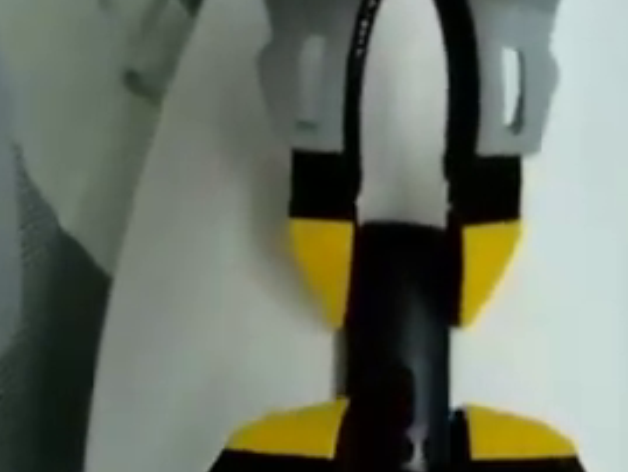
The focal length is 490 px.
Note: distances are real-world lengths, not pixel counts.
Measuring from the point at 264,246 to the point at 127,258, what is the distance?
0.06 metres

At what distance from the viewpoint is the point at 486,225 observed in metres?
0.16

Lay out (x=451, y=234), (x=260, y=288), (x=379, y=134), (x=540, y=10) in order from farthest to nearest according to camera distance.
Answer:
(x=379, y=134)
(x=260, y=288)
(x=451, y=234)
(x=540, y=10)

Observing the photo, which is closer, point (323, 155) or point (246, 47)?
point (323, 155)

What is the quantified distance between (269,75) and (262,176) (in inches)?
2.84

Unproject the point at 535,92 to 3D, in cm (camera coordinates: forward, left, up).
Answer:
(13.9, -6.9, 4.4)

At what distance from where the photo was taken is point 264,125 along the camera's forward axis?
0.22 m

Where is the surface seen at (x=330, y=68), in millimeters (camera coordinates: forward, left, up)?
(144, -4, 50)

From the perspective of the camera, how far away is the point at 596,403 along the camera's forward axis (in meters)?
0.18

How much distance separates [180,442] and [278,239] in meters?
0.09

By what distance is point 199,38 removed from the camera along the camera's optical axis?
24.2 cm

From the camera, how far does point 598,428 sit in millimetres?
175

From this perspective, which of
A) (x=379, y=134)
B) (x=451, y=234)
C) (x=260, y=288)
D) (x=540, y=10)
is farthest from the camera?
(x=379, y=134)

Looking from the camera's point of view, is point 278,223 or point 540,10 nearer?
point 540,10

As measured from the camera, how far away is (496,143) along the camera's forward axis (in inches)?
5.81

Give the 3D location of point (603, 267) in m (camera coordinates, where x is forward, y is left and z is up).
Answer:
(0.196, -0.129, -0.018)

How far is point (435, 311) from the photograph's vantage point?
18.1cm

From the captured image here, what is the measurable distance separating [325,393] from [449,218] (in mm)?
82

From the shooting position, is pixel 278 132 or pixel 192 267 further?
pixel 192 267

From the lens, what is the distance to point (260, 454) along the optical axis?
8.8cm

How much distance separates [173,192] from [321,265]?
0.08 m

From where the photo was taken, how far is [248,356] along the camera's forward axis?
19.2 cm

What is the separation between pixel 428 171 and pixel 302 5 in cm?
10.5
